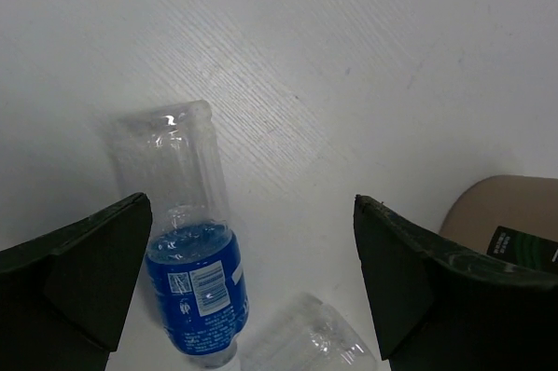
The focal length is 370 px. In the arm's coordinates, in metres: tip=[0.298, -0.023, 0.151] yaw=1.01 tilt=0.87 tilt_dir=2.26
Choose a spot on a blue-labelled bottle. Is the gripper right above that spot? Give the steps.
Blue-labelled bottle: at (168, 151)
Going straight down, the gripper lands at: (195, 171)
Gap right in the picture ≈ -0.019 m
Gap up in the picture ≈ 0.015 m
Picture right, in the arm's axes = (cos(yaw), sin(yaw)) = (cos(1.01), sin(1.01)) = (0.532, 0.847)
Picture up, in the arm's axes = (-sin(yaw), cos(yaw)) = (-0.847, 0.532)
Move = gap right × picture right + gap up × picture up = -0.019 × (0.532, 0.847) + 0.015 × (-0.847, 0.532) = (-0.023, -0.008) m
Goal = tip + move = (0.298, -0.023) + (-0.023, -0.008) = (0.275, -0.031) m
Length of the move = √((-0.023)² + (-0.008)²) = 0.024 m
Lined up (within 0.02 m)? 0.024 ≥ 0.02, so no
